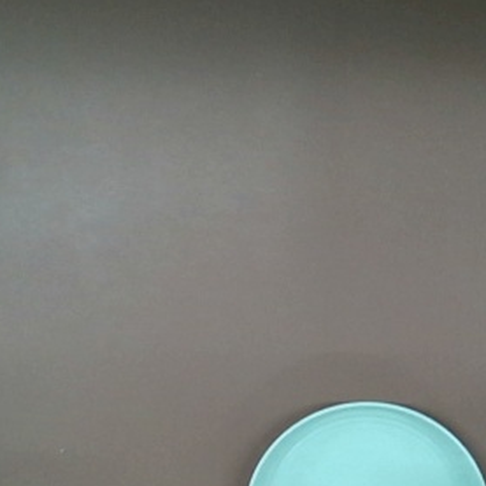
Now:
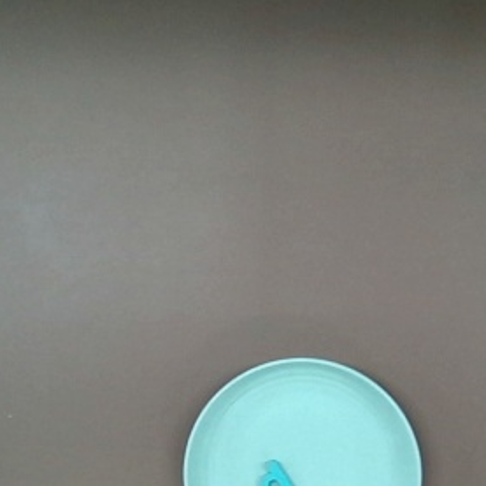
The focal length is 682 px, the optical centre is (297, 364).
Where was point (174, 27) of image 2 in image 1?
[235, 42]
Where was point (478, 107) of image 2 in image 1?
out of view
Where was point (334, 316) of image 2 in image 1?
[402, 355]
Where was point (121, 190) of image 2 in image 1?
[178, 218]
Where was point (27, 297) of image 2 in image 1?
[79, 329]
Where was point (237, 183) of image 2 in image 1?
[302, 212]
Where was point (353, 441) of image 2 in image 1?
[419, 484]
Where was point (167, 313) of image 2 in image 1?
[226, 348]
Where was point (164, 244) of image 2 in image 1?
[223, 276]
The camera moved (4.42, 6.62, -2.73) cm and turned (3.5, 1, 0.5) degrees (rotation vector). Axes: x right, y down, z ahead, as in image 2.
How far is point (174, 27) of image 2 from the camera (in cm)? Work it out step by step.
Match in image 1: (235, 42)
Lens distortion: small
Without the rotation = (235, 42) rotated by (-3.5, -1, -0.5) degrees = (222, 92)
Shift in y = 92 − 27 = 65 px
Pixels from centre = 92 − 364 = -272 px
Depth = (focal length × move down − pixels from centre × move ahead) / shift = (682 × 6.62 − (-272) × (-2.73)) / 65 = (4514.84 − 742.56) / 65 = 3772.28 / 65 = 58.0 cm
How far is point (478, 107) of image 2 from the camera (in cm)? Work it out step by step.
Match in image 1: out of view, so can't triangulate
Estimated depth ≈ 55.9 cm
